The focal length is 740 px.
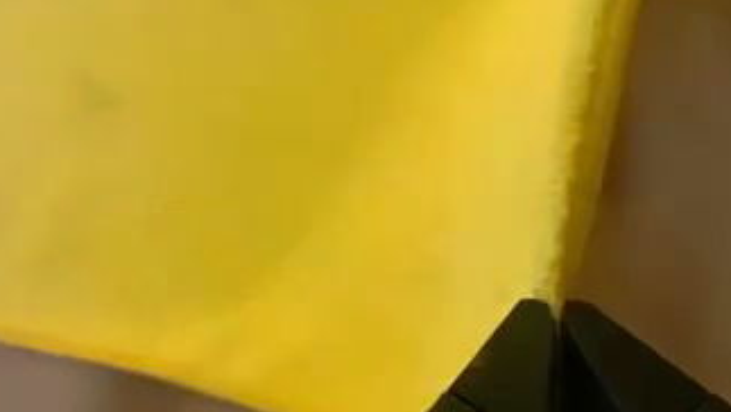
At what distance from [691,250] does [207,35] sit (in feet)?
0.555

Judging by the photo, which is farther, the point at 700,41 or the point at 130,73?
the point at 130,73

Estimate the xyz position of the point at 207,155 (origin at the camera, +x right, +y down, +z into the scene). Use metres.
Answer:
(-0.049, -0.016, 0.247)

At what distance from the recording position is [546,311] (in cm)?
9.9

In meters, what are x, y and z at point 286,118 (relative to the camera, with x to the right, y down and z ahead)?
(-0.024, -0.028, 0.241)

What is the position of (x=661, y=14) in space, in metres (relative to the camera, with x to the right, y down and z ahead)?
(0.098, -0.064, 0.232)

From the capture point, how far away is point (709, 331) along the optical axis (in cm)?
21.2

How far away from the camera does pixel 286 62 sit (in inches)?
9.49

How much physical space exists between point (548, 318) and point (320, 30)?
0.163 m

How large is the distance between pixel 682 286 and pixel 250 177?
5.56 inches

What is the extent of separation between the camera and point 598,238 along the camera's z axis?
0.228 m

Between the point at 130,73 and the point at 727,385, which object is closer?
the point at 727,385

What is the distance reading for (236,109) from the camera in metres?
0.245

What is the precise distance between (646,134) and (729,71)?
1.34 inches

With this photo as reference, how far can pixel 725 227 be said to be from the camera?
0.215 m

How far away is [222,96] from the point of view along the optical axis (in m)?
0.246

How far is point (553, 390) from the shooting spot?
76 millimetres

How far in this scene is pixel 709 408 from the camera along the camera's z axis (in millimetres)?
66

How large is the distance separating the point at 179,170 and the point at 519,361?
0.187m
